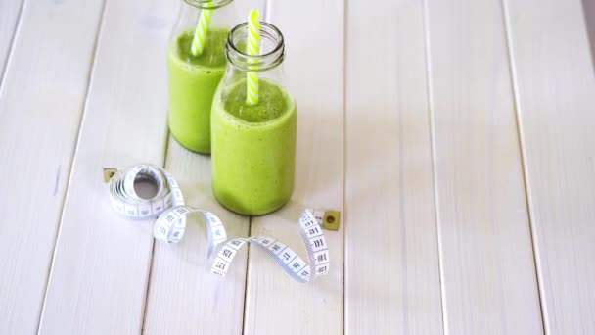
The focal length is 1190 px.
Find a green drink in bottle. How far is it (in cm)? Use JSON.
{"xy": [253, 125], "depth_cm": 85.2}
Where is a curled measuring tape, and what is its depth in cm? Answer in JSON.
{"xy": [215, 228], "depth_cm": 89.8}
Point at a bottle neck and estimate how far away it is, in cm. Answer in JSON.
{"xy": [266, 48], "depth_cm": 89.4}
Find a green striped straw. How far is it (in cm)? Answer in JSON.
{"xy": [251, 61], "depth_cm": 83.3}
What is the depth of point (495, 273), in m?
0.900
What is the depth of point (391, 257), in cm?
90.5
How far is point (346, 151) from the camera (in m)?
0.970
